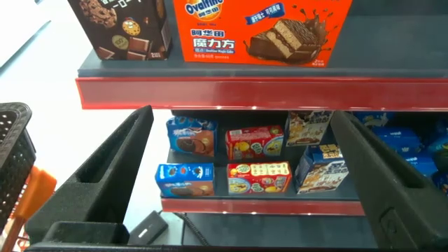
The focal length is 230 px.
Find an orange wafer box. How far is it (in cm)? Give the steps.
Pixel: (262, 31)
Edge pixels: (179, 33), (339, 33)
Size in the image = 339 - 179 = 160 px
Physical size ≈ 18.0 cm
Depth = focal length · physical size / size in the image = 230 · 18.0 / 160 = 25.9 cm
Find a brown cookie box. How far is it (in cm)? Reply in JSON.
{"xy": [120, 28], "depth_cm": 26.9}
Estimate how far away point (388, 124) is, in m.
0.625
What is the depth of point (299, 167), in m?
0.583
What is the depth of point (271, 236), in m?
0.971
